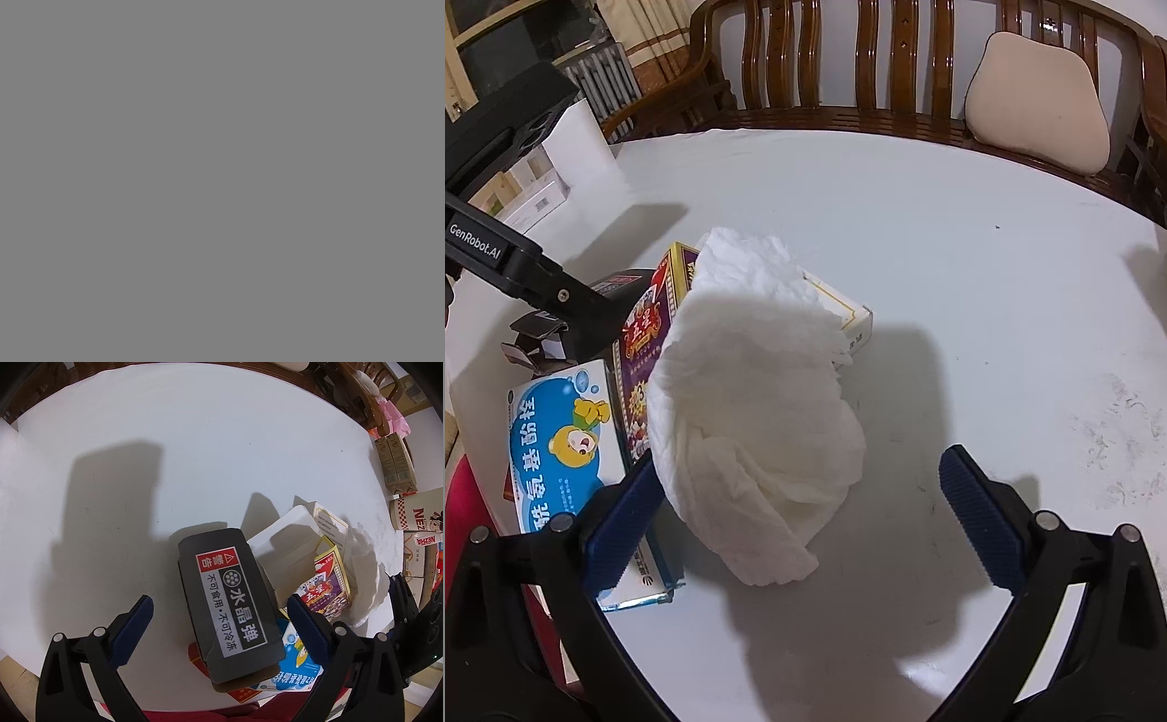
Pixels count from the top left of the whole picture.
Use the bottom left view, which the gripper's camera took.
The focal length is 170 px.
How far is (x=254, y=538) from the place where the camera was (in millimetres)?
134

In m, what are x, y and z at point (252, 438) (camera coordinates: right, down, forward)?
(0.033, -0.111, 0.144)

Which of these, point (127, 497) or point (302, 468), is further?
point (302, 468)

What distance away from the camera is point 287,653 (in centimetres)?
10.5

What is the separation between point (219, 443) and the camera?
0.137 meters

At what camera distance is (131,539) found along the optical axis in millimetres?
122

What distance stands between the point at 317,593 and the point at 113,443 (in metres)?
0.219

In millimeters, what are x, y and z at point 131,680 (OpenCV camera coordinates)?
(-94, 140, 120)

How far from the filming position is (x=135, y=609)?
0.279 ft

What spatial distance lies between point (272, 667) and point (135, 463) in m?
0.187

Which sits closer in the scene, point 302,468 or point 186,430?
point 186,430

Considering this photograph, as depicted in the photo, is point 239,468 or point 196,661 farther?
point 239,468

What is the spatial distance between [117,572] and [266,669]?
13.2 cm

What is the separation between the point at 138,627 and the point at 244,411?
0.723 feet

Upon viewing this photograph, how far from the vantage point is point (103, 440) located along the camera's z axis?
0.111 metres

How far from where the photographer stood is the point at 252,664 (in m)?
0.083

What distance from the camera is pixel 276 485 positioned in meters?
0.149

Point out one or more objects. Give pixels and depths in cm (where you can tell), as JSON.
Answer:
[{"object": "white table", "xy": [193, 445], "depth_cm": 13.2}, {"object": "Nezha-printed cup", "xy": [418, 513]}, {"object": "red warning label", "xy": [231, 603], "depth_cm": 10.0}, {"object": "red box", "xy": [241, 693], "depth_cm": 11.8}, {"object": "blue-and-white box", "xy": [293, 667], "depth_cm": 10.6}]
